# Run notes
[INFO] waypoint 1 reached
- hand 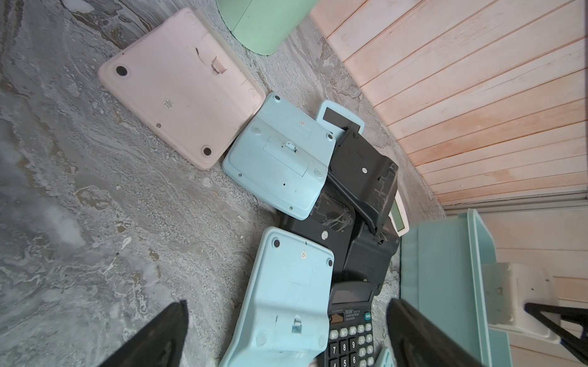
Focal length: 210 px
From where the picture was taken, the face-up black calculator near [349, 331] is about 11.6 inches away.
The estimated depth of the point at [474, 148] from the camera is 24.0 inches.
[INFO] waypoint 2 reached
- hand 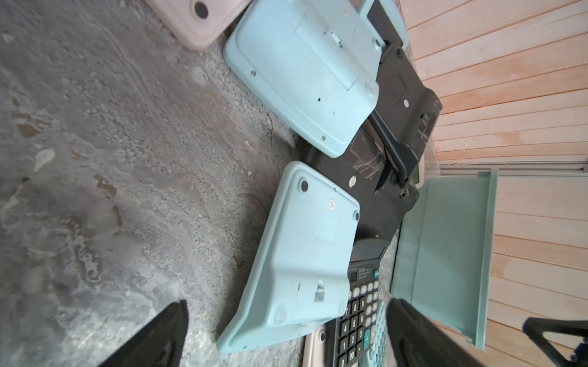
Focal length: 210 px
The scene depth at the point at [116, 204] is 4.1 inches.
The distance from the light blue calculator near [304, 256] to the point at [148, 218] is 4.1 inches.
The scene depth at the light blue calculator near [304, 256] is 6.3 inches.
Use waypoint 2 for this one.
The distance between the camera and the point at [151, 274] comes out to 4.6 inches.
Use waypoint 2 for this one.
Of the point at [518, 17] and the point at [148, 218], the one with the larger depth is the point at [518, 17].
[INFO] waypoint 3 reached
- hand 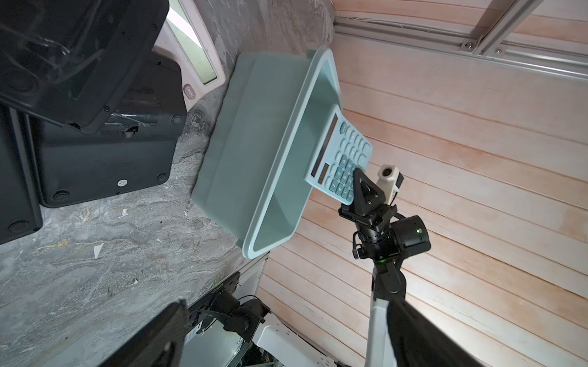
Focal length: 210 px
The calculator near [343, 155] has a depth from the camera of 12.6 inches.
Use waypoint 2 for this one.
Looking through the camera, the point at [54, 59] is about 3.5 inches away.
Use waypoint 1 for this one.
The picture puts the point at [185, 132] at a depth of 8.0 inches.
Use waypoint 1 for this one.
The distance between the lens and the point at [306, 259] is 9.9 inches.
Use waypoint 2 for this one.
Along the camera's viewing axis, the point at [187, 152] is 5.1 inches out.
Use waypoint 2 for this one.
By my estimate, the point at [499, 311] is 24.2 inches from the camera.
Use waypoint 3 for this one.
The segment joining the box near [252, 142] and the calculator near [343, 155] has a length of 5.3 inches.
